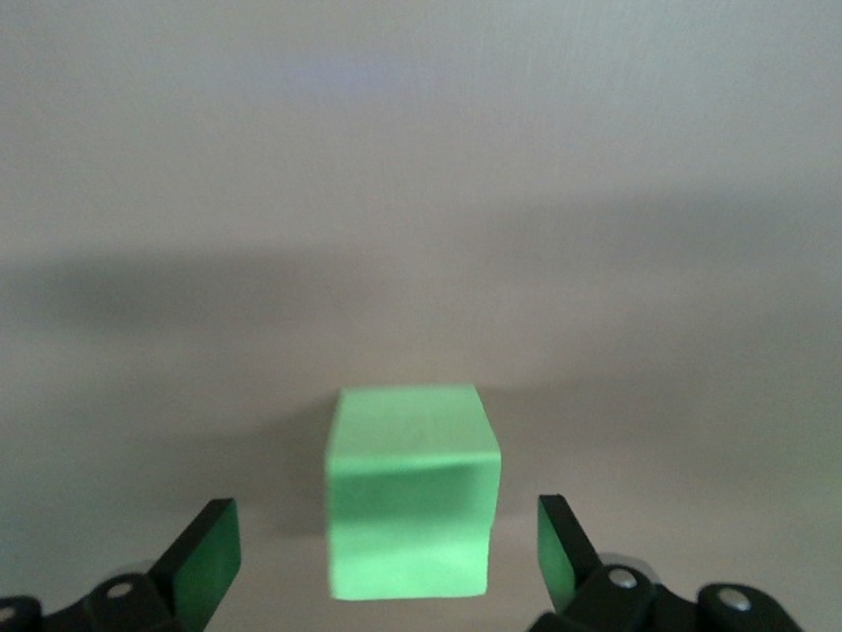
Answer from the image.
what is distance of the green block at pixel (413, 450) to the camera about 17.1 centimetres
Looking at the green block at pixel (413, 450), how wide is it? about 5.6 centimetres
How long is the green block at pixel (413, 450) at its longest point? about 8.0 centimetres
